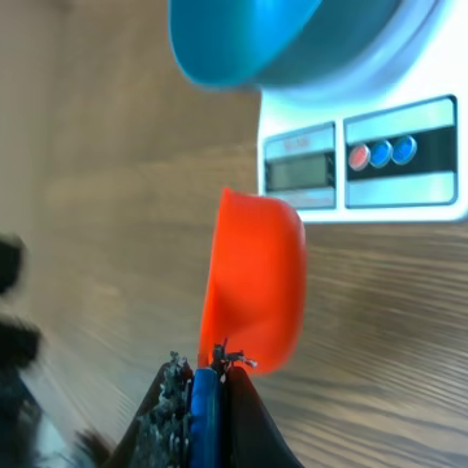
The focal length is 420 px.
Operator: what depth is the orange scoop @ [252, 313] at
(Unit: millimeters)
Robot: 120 millimeters
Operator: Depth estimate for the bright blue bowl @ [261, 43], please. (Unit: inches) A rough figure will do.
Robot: 12 inches
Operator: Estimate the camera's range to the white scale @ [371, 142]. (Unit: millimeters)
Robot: 247 millimeters
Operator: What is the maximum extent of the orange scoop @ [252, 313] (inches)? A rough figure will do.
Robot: 2 inches
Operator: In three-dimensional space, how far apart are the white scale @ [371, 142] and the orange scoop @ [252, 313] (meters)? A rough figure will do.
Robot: 0.17 meters
